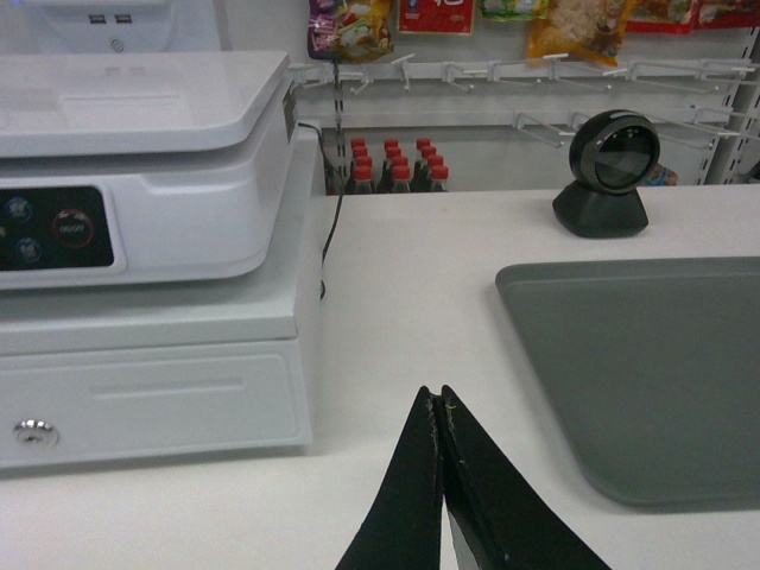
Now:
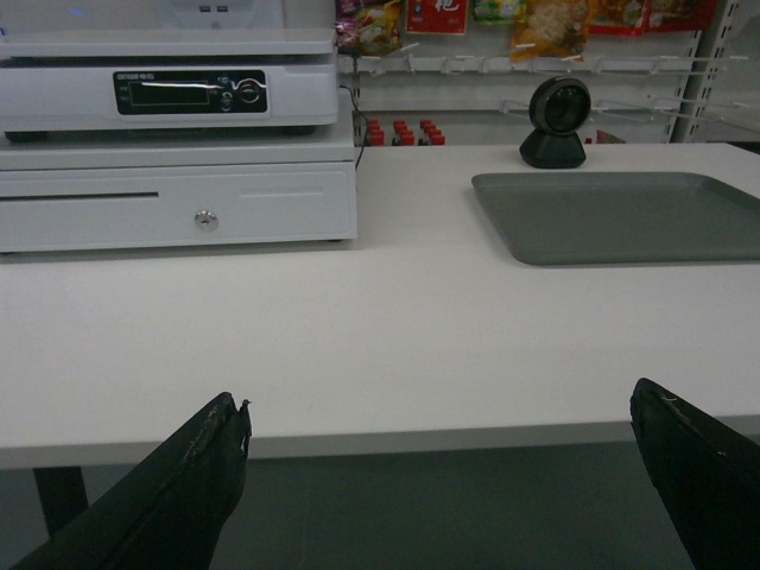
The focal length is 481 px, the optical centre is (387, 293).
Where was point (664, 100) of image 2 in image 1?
[710, 111]
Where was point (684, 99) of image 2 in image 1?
[734, 111]
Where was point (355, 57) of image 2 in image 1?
[336, 63]
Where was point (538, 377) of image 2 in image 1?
out of view
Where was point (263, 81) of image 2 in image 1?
[100, 207]
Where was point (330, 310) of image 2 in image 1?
out of view
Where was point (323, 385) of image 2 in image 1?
out of view
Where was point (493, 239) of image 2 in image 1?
[541, 419]
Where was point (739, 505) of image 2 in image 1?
on the gripper
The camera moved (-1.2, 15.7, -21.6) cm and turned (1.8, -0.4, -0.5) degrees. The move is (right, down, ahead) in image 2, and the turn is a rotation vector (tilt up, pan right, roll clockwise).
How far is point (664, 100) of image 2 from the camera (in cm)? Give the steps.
Match in image 1: (710, 111)
Lens distortion: small
Without the rotation = (710, 111) rotated by (-1.8, 0.4, 0.5) degrees = (713, 130)
Shift in x = 713 - 664 = 49 px
Pixels from centre = 713 - 387 = 326 px
Depth = (focal length × move right - pixels from centre × move ahead) / shift = (481 × (-1.2) - 326 × (-21.6)) / 49 = (-577.2 - (-7041.6)) / 49 = 6464.4 / 49 = 131.9 cm
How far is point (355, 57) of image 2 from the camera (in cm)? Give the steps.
Match in image 1: (336, 63)
Lens distortion: small
Without the rotation = (336, 63) rotated by (-1.8, 0.4, 0.5) degrees = (342, 81)
Shift in y = 81 - 57 = 24 px
Pixels from centre = 81 - 293 = -212 px
Depth = (focal length × move down - pixels from centre × move ahead) / shift = (481 × 15.7 - (-212) × (-21.6)) / 24 = (7551.7 - 4579.2) / 24 = 2972.5 / 24 = 123.9 cm
